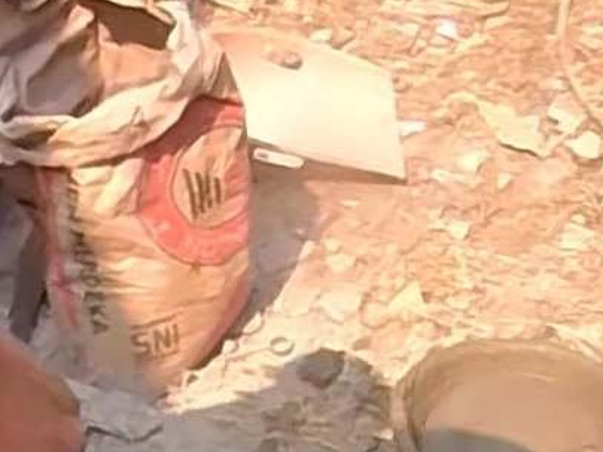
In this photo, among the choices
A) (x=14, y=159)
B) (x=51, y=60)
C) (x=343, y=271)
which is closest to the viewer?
(x=14, y=159)

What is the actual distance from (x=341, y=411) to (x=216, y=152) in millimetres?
374

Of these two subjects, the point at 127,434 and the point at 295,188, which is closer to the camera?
the point at 127,434

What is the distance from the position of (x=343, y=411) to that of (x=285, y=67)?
2.800ft

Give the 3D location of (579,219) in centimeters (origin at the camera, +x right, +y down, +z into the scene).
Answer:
(44.5, -1.1, 166.8)

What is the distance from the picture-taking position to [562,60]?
2.046 m

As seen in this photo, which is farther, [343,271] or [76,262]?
[343,271]

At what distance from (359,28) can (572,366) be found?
3.864 ft

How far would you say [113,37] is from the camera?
1441 millimetres

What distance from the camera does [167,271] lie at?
134.5 centimetres

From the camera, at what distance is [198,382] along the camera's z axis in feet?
4.702

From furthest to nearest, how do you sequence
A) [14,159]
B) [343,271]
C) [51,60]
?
[343,271], [51,60], [14,159]

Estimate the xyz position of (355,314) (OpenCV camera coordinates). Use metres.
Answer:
(0.078, 0.128, 1.535)

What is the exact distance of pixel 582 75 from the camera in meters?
1.996

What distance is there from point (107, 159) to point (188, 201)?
0.129m

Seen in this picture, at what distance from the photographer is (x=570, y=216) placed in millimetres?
1677

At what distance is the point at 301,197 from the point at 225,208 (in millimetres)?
413

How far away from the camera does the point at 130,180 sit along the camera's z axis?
4.222 feet

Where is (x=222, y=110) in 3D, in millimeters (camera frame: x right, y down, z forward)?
(-95, -142, 1316)

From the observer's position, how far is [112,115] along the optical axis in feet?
3.974

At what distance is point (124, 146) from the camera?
4.079 feet

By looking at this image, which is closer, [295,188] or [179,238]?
[179,238]

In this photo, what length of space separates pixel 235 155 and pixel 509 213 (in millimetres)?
552
